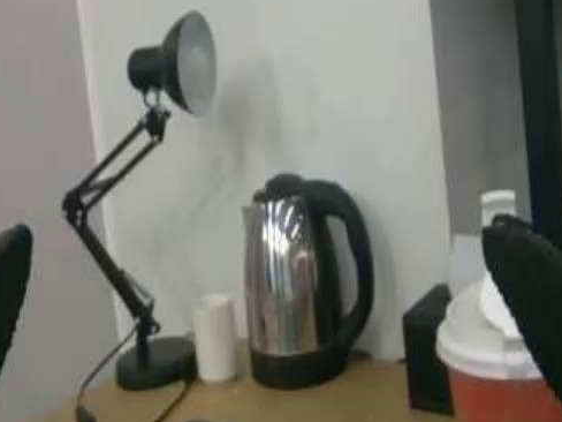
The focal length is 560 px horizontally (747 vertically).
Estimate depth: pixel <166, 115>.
Depth: 907 millimeters.
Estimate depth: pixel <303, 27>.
Depth: 919 millimeters.
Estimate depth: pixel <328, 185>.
Depth: 855 millimeters.
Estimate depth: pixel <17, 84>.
Depth: 1222 millimeters.
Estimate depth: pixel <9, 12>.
Depth: 1207 millimeters.
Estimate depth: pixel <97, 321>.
Depth: 1329 millimeters.
